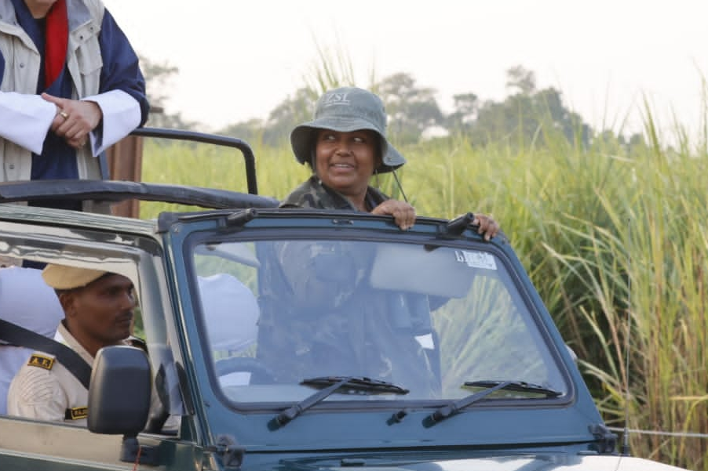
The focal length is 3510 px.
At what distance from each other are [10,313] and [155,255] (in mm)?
1291

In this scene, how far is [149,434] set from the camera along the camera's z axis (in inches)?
334

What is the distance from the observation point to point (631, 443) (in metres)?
19.6

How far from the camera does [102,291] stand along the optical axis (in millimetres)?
9587

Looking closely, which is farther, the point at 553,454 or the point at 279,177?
the point at 279,177

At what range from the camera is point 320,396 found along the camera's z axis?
8723mm

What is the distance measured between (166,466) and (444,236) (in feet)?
6.93

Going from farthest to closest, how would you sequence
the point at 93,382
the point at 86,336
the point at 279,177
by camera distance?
the point at 279,177
the point at 86,336
the point at 93,382

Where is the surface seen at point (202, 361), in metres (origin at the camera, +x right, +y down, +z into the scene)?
(-0.37, 0.31, 8.50)

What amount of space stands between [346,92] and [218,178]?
18.6 meters

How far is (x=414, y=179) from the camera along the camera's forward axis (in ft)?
82.1

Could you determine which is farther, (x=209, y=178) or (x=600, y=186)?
(x=209, y=178)

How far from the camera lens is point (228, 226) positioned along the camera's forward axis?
30.3 ft

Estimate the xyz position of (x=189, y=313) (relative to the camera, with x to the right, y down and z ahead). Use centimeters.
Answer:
(-40, 19, 861)

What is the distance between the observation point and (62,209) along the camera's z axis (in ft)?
33.7

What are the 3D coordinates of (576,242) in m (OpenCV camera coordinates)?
(1.41, 0.04, 22.28)

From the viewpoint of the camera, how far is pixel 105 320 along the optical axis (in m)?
9.67

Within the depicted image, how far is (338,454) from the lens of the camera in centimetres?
860

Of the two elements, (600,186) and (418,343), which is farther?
(600,186)

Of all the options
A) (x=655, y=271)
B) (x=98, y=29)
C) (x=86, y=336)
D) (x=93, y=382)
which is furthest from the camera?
(x=655, y=271)

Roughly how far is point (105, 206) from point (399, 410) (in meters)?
2.62

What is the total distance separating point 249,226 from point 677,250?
10496 mm

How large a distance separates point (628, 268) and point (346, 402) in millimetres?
11464
